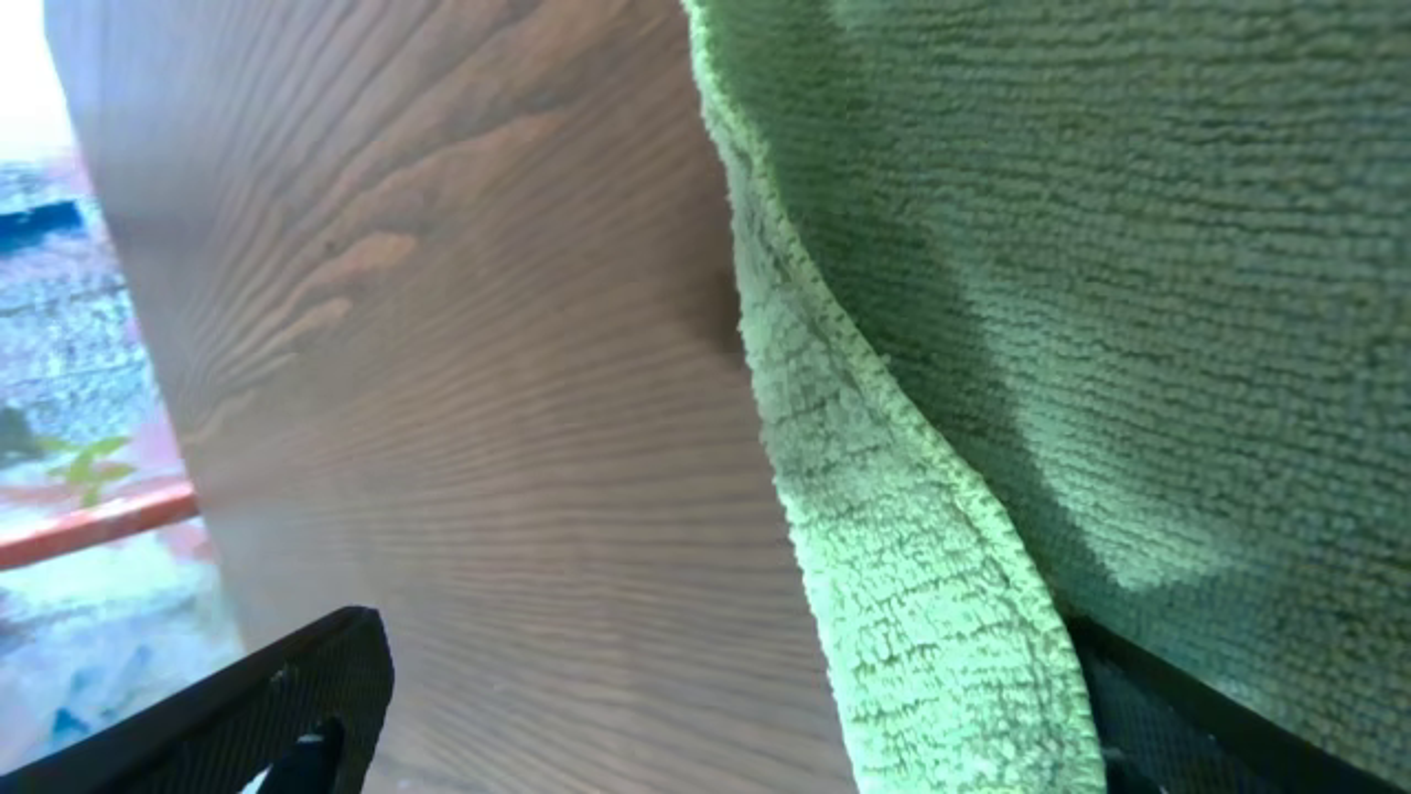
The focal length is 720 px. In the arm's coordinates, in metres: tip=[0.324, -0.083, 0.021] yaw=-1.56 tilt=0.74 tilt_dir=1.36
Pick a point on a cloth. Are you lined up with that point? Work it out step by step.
Cloth: at (1070, 195)
Spot straight below the gripper: (793, 590)
Gap right in the image ≈ 0.029 m
Gap up in the image ≈ 0.059 m
Image right, in the arm's axes = (cos(yaw), sin(yaw)) = (cos(-1.56), sin(-1.56)) = (0.011, -1.000)
Image up, in the arm's axes = (-sin(yaw), cos(yaw)) = (1.000, 0.011)
Move = gap right × image right + gap up × image up = 0.029 × (0.011, -1.000) + 0.059 × (1.000, 0.011) = (0.059, -0.028) m
Target = tip + move = (0.324, -0.083) + (0.059, -0.028) = (0.383, -0.111) m
Distance to move = √(0.059² + (-0.028)²) = 0.065 m
Lined up (within 0.02 m)? 0.065 ≥ 0.02, so no
